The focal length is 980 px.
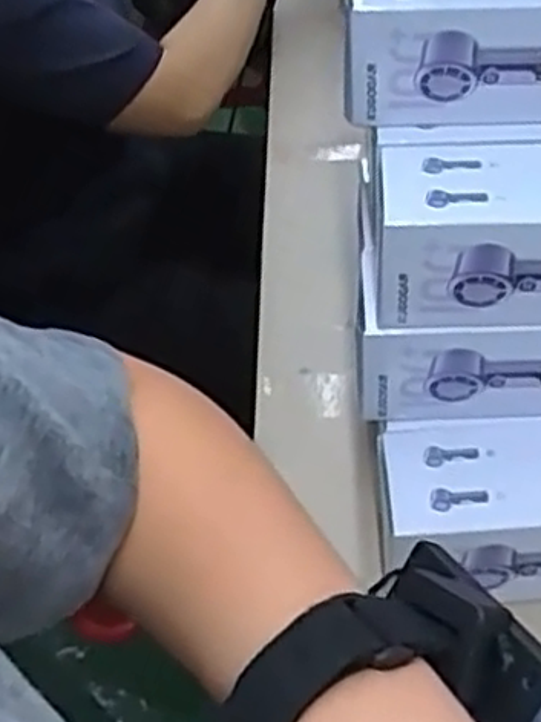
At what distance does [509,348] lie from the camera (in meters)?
0.524

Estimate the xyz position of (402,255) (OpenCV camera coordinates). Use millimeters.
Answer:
(66, -53, 483)

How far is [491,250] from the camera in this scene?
475 millimetres

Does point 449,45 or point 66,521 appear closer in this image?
point 66,521

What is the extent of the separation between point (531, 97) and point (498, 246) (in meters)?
0.099

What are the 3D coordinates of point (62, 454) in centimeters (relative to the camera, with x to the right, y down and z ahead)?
(-5.9, 2.6, 29.2)

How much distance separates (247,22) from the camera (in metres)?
1.024

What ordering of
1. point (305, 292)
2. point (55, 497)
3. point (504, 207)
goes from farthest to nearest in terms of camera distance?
point (305, 292)
point (504, 207)
point (55, 497)

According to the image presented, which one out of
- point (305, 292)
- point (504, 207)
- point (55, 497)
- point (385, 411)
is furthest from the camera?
point (305, 292)

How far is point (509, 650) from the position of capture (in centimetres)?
27.9

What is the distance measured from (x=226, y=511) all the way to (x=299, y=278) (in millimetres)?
650

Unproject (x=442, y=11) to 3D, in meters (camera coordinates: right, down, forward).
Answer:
(0.089, -0.181, 0.486)

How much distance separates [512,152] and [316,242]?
0.423 meters

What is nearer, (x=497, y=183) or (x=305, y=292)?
(x=497, y=183)

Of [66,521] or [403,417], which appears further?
[403,417]

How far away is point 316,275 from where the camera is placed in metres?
0.941

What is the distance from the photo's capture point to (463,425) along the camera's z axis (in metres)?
0.558

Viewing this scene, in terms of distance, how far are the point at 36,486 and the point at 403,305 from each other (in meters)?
0.268

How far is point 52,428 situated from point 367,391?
285 millimetres

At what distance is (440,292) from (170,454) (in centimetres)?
21.7

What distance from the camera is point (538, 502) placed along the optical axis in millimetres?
519

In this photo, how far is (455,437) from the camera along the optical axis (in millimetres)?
556

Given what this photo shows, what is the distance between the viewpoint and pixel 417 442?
554mm
